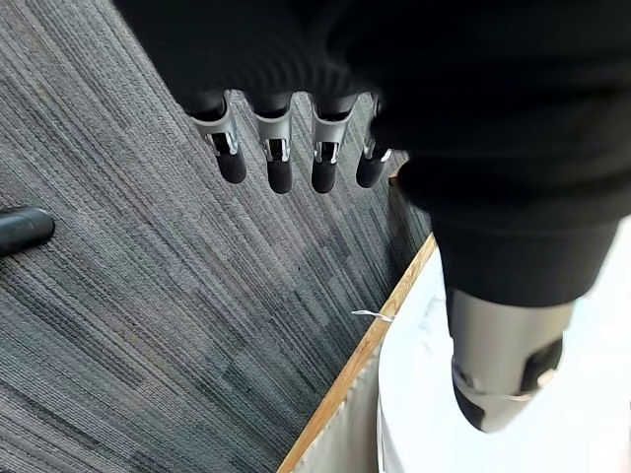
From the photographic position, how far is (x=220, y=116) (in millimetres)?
124

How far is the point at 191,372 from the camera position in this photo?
0.62 meters

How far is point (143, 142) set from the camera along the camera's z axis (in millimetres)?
524

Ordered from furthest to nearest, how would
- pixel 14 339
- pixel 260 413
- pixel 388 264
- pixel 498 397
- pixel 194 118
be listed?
pixel 388 264, pixel 260 413, pixel 14 339, pixel 194 118, pixel 498 397

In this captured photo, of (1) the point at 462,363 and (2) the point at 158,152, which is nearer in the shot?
(1) the point at 462,363

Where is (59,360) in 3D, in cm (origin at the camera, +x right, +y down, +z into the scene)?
(-40.7, 16.4, 47.8)

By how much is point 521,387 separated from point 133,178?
597mm

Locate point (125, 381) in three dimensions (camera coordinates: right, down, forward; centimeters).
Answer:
(-34.2, 22.2, 53.9)

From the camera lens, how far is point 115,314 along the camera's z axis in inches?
20.56

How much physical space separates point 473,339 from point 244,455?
81.1cm

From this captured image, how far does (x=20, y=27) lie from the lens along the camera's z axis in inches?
16.27

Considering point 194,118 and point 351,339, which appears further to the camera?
point 351,339

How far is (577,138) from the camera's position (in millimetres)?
45

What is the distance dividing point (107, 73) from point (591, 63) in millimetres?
632

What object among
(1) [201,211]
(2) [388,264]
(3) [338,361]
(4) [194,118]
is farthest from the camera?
(2) [388,264]

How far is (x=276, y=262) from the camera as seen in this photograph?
28.56 inches

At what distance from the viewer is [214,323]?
2.091ft

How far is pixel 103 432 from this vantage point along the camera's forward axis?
522 mm

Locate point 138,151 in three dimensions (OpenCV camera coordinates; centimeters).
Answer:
(-30.8, -17.3, 52.0)

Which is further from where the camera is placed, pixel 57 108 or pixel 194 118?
pixel 57 108

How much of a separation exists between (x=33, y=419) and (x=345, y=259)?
27.42 inches

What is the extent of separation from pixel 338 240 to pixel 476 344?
2.568ft

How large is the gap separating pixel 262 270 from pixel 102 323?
30.7 cm
